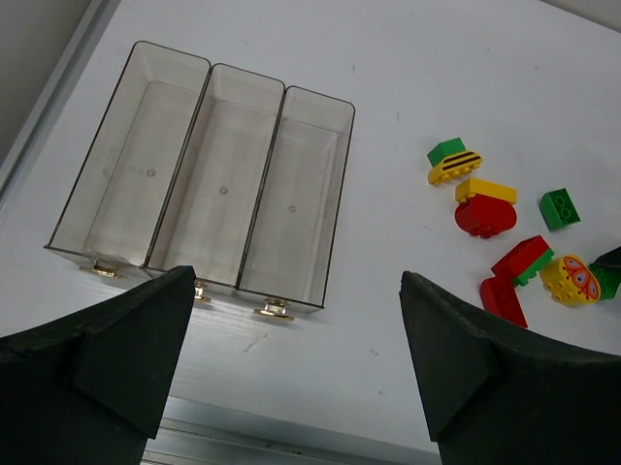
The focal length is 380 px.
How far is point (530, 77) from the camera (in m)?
0.564
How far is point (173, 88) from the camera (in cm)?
43.5
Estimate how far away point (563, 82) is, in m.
0.576
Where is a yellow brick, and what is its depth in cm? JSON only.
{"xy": [473, 186], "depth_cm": 44.9}
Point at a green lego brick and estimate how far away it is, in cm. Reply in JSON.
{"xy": [557, 207], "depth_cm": 48.5}
